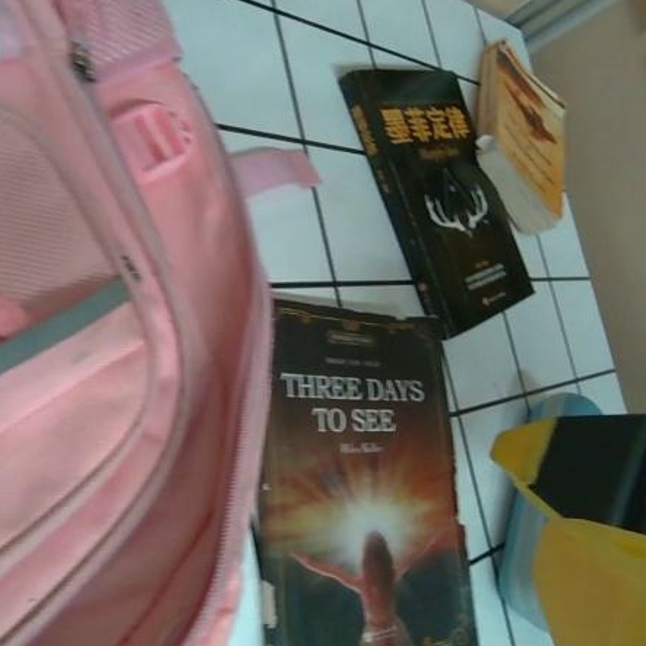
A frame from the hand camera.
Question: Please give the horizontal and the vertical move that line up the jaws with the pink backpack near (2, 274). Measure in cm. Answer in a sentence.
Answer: I'd say 8.8 centimeters to the left and 0.1 centimeters up.

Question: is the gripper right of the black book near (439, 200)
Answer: No

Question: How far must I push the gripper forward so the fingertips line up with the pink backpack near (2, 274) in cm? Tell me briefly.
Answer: 12.3 centimeters in the pointing direction.

